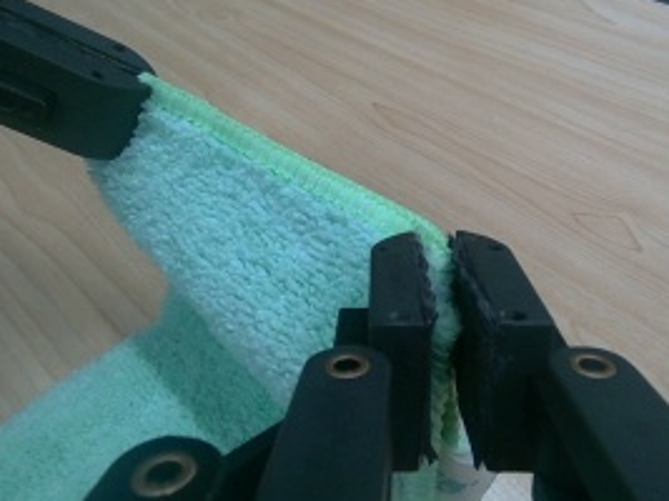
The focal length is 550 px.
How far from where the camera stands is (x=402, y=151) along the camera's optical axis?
0.267 meters

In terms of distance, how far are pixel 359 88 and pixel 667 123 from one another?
163mm

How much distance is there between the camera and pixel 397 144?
10.69 inches

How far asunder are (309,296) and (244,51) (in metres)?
0.285

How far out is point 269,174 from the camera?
11.9cm

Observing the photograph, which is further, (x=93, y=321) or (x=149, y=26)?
(x=149, y=26)

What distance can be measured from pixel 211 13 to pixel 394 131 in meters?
0.193

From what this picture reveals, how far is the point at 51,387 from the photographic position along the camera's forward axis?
20.0 cm

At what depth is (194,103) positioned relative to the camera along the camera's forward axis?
0.414 ft

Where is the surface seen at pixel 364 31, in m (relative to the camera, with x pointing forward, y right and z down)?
(0.352, 0.020, -0.143)

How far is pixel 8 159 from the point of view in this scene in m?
0.299

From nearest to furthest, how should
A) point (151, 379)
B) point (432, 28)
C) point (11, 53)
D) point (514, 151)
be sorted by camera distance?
1. point (11, 53)
2. point (151, 379)
3. point (514, 151)
4. point (432, 28)

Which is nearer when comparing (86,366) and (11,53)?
(11,53)

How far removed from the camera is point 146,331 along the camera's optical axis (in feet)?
0.680

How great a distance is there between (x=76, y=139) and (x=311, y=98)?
0.609ft

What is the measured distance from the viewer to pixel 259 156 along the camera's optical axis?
12.3cm

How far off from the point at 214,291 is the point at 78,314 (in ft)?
0.425

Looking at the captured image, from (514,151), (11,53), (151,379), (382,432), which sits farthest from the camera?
(514,151)

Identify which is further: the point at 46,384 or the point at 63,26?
the point at 46,384

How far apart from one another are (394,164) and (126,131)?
153 mm

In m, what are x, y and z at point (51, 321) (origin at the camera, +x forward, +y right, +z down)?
(0.222, -0.109, 0.028)

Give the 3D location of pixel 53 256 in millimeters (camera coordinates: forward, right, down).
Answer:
(247, -120, 3)

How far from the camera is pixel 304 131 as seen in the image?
0.286m
